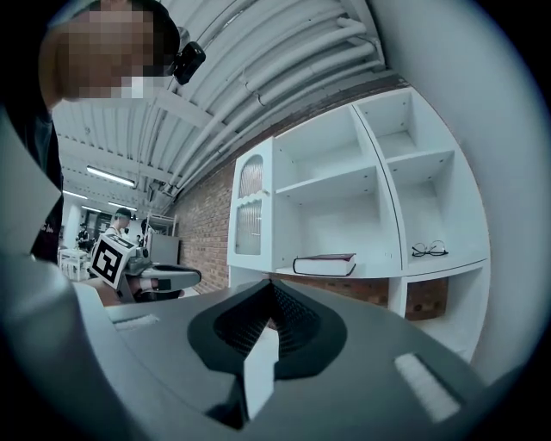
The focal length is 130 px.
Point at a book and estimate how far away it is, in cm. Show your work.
Position in the image: (324, 263)
Edges: (323, 255), (324, 277)
Apparent size = √((324 - 323)² + (277 - 255)²) = 22 px
Physical size ≈ 5.9 cm
Depth = focal length × physical size / apparent size = 130 × 5.9 / 22 = 34.9 cm
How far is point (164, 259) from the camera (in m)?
1.832
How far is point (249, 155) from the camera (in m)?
0.701
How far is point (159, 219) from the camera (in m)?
2.487
